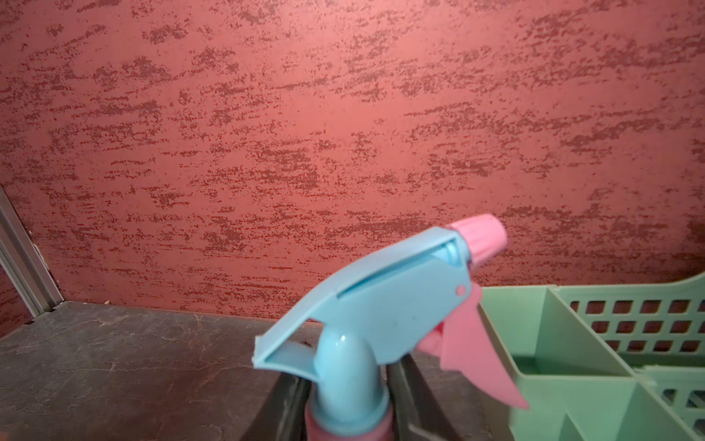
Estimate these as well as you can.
* **the surface at (136, 393) depth (from camera):** 26.9 cm
* **the surface at (535, 279) distance from viewpoint:** 27.5 cm
* **the surface at (89, 19) depth:** 28.2 cm
* **the surface at (618, 141) distance to camera:** 21.7 cm
* **distance from the surface at (618, 141) to the surface at (89, 19):** 56.0 cm
* **the surface at (466, 164) depth value:** 24.9 cm
* **the surface at (379, 97) z-depth:** 24.5 cm
* **d(the surface at (535, 279), the surface at (136, 393)):** 45.4 cm
